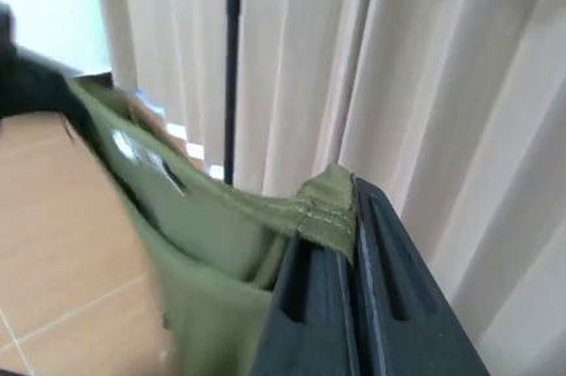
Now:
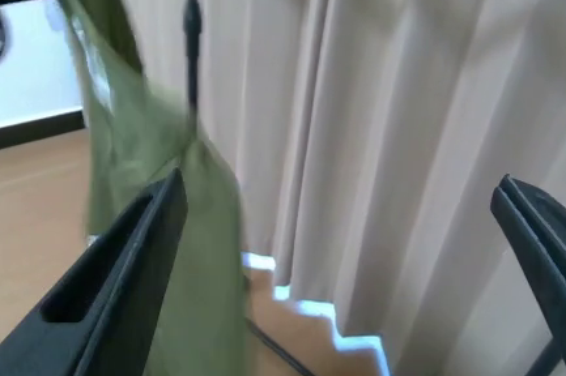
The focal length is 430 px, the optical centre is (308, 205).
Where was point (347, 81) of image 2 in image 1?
[395, 43]
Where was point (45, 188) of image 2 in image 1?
[75, 150]
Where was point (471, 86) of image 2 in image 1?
[534, 50]
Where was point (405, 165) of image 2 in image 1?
[454, 134]
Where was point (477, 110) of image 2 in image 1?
[538, 76]
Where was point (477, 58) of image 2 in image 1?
[544, 18]
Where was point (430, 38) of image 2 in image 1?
out of view
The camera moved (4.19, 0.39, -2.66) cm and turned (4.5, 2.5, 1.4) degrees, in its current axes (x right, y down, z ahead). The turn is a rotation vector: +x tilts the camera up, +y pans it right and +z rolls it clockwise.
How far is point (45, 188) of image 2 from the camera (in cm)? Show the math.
Same point in image 1: (75, 150)
Lens distortion: small
With the camera's turn undone = (75, 150) rotated by (-4.5, -2.5, -1.4) degrees = (51, 189)
Parallax in x = 51 - 45 = 6 px, too small to triangulate
Estimated depth ≈ 158.7 cm
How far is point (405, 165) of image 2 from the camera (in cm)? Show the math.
Same point in image 1: (454, 134)
Lens distortion: small
With the camera's turn undone = (454, 134) rotated by (-4.5, -2.5, -1.4) degrees = (431, 166)
Parallax in x = 431 - 405 = 26 px
Pixels from centre = 431 - 308 = 123 px
Depth = (focal length × move right - pixels from centre × move ahead) / parallax = (430 × 4.19 - 123 × (-2.66)) / 26 = (1801.7 - (-327.18)) / 26 = 2128.88 / 26 = 81.9 cm
